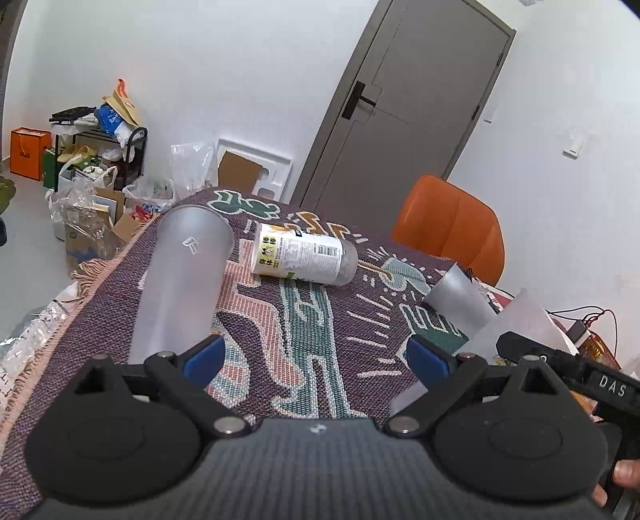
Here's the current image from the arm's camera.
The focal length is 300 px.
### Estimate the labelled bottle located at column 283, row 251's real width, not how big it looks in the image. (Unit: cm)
~5.7 cm

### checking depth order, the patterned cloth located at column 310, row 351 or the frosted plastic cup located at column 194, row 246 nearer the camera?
the frosted plastic cup

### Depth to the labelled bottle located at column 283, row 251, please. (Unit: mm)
~345 mm

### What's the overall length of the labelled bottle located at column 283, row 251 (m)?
~0.134 m

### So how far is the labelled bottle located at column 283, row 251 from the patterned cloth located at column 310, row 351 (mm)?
~117 mm

